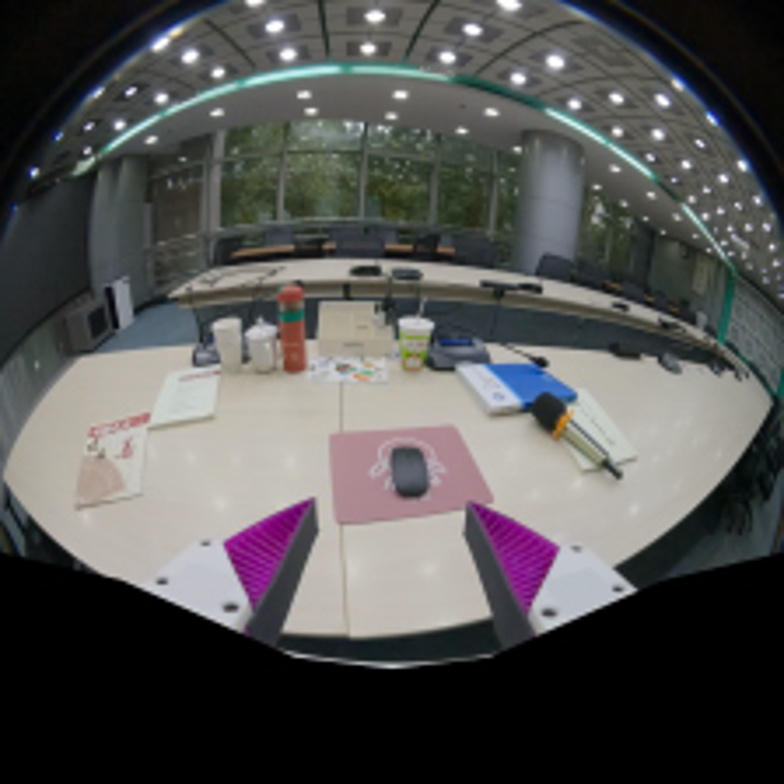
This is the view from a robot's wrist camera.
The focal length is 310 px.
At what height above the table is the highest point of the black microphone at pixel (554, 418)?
~6.7cm

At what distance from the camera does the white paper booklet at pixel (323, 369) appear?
~80.9cm

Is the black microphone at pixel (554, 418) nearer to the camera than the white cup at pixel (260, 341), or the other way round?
the black microphone

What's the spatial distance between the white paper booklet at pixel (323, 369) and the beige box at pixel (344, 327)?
~16.0cm

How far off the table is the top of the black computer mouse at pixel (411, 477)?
~2.0cm

